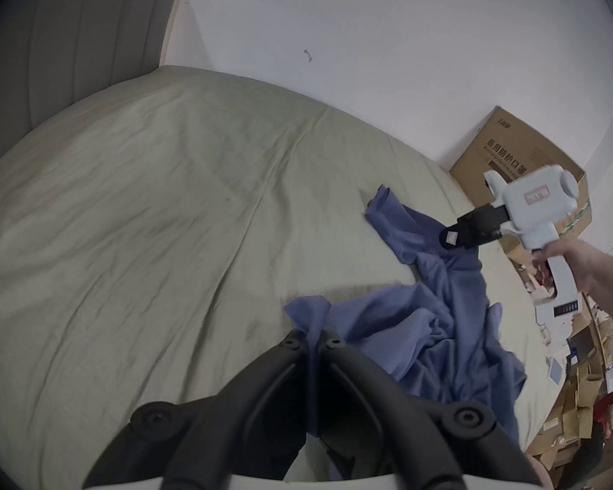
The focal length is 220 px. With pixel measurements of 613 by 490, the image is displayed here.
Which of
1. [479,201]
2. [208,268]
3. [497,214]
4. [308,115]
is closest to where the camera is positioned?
[208,268]

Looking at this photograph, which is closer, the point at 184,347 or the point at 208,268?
the point at 184,347

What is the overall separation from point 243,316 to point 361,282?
139mm

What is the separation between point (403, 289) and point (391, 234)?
4.13 inches

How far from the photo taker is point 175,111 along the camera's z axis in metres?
0.333

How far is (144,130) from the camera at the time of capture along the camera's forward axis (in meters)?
0.266

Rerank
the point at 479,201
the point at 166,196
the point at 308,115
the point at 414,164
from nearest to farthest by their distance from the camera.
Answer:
the point at 166,196 < the point at 308,115 < the point at 414,164 < the point at 479,201

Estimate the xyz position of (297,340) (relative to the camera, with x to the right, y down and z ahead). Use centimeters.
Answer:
(-0.4, 4.4, 9.5)

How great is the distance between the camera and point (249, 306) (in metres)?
0.181

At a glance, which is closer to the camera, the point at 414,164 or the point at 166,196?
the point at 166,196

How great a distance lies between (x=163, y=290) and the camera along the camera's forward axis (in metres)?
0.157

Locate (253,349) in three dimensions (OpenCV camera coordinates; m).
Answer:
(-0.042, 0.083, 0.160)

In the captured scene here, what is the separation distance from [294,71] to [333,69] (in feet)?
0.510

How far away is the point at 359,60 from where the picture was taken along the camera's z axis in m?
0.650

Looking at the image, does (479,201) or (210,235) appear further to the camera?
(479,201)

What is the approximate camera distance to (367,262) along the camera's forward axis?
271 millimetres

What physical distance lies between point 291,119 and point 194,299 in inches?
19.34

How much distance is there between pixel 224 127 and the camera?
0.351 meters

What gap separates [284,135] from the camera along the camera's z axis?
0.411 m

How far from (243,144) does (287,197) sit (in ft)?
0.455

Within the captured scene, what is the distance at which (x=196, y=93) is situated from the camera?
1.411 feet

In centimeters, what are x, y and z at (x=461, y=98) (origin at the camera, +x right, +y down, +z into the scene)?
(73.0, -69.0, 70.9)

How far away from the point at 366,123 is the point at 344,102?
0.420 ft
